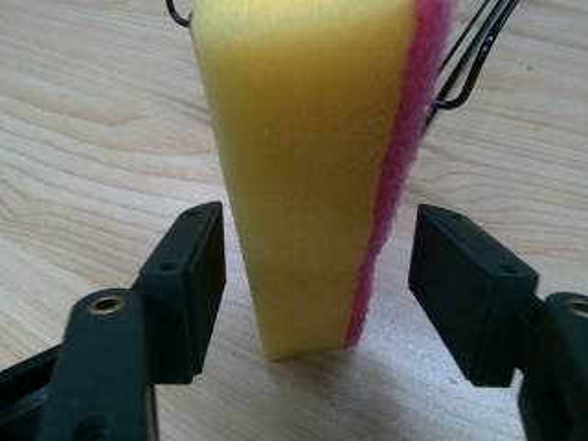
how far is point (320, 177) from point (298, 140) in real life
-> 0.3 inches
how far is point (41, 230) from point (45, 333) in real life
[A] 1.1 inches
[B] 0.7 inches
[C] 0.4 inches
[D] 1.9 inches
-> D
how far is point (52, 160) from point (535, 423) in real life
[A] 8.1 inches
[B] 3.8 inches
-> A
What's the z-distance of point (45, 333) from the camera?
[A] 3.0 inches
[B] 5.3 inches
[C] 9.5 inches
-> B
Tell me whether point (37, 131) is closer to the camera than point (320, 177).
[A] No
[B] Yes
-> A
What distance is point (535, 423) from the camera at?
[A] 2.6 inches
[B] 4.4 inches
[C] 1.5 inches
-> A
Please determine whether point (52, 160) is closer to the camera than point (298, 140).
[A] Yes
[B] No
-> B
